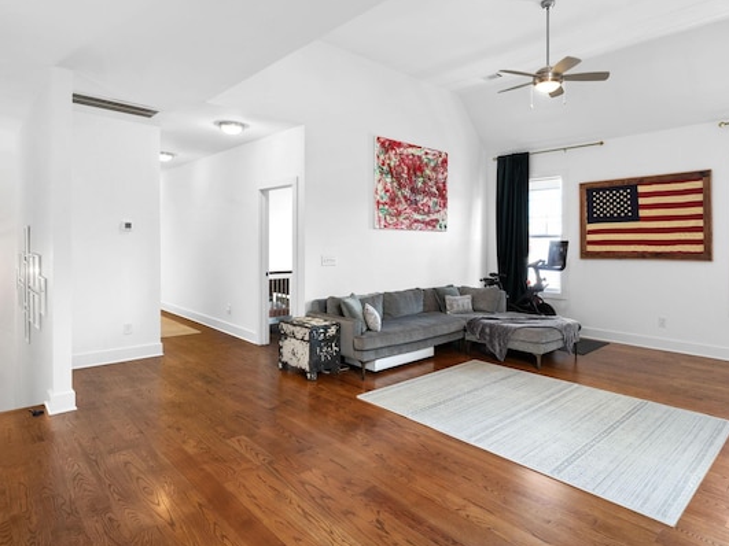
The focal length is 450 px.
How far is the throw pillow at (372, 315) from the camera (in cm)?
471.5
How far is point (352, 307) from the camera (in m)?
4.855
